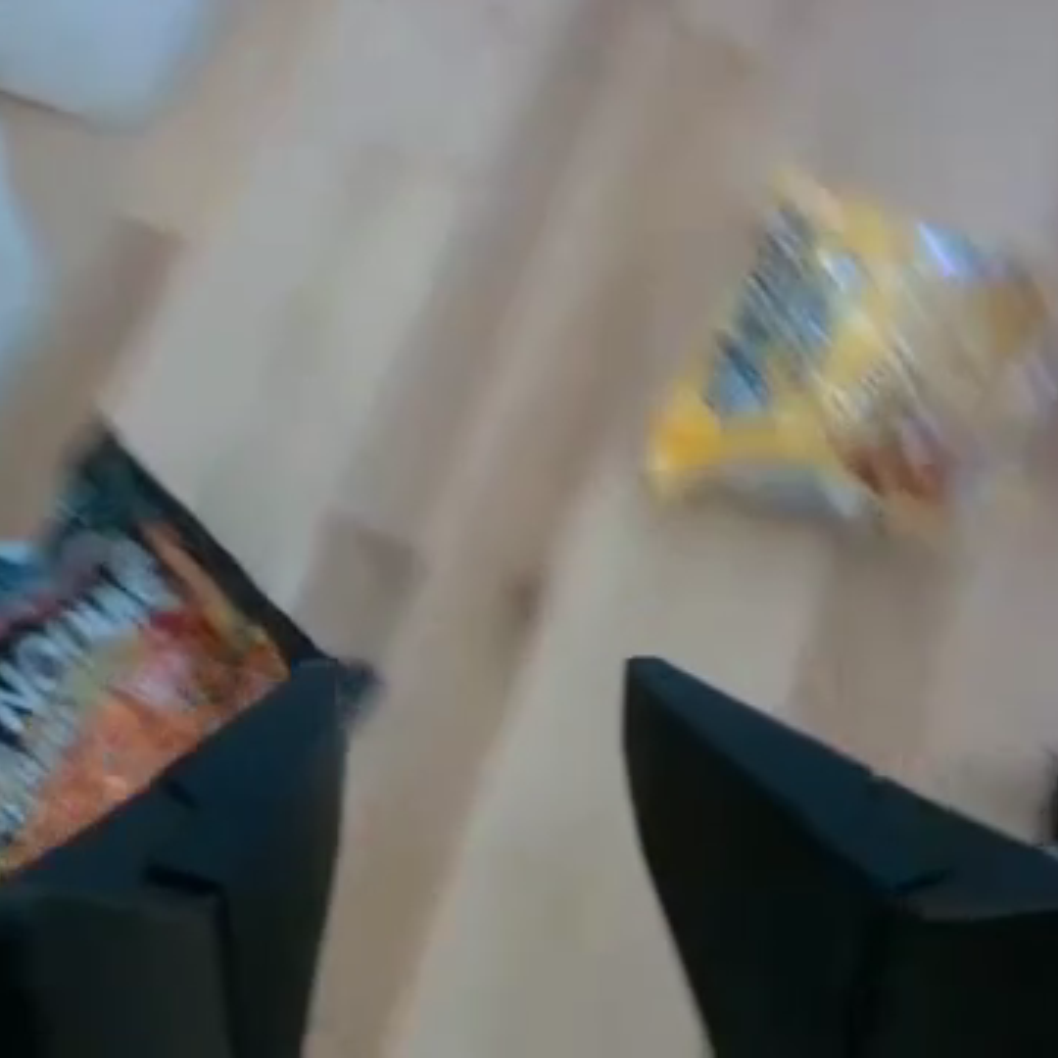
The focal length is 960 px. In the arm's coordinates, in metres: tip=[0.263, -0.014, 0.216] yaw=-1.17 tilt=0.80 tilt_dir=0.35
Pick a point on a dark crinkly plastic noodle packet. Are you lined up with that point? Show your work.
Dark crinkly plastic noodle packet: pixel (27, 700)
Going straight down, the gripper lands at: (395, 889)
Gap right in the picture ≈ -0.104 m
Gap up in the picture ≈ 0.043 m
Picture right, in the arm's axes = (cos(yaw), sin(yaw)) = (cos(-1.17), sin(-1.17)) = (0.390, -0.921)
Picture up, in the arm's axes = (-sin(yaw), cos(yaw)) = (0.921, 0.390)
Move = gap right · picture right + gap up · picture up = -0.104 · (0.390, -0.921) + 0.043 · (0.921, 0.390) = (-0.001, 0.113) m
New position = tip + move = (0.263, -0.014) + (-0.001, 0.113) = (0.262, 0.099) m
Length of the move = √((-0.001)² + 0.113²) = 0.113 m
Lined up (within 0.02 m)? 0.113 ≥ 0.02, so no
